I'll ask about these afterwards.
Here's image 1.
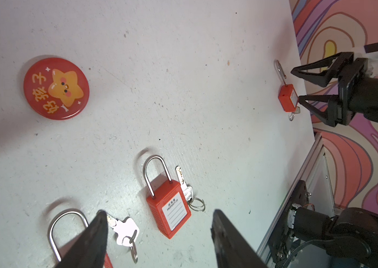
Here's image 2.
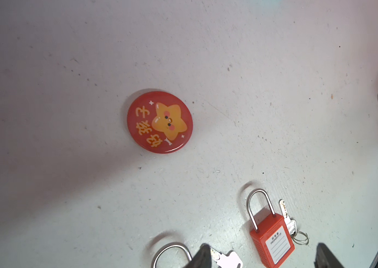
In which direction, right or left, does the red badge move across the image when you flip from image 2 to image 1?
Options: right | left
left
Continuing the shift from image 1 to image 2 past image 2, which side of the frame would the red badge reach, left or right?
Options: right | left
right
